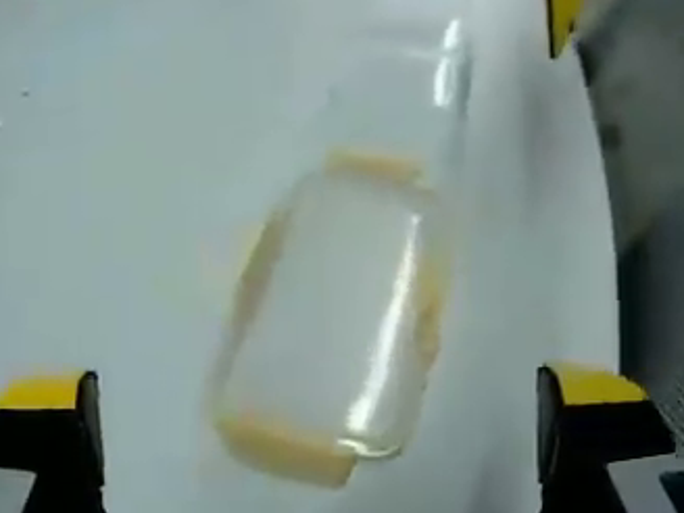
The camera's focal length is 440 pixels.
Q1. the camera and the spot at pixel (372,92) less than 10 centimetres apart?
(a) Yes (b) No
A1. (b) No

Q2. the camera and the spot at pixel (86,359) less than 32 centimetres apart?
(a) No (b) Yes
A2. (b) Yes

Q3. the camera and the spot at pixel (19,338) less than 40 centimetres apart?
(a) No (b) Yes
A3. (b) Yes

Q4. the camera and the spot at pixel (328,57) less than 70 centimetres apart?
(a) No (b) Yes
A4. (b) Yes

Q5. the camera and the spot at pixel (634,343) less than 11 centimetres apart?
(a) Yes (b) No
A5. (b) No

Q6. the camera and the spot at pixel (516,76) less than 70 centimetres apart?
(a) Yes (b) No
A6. (a) Yes

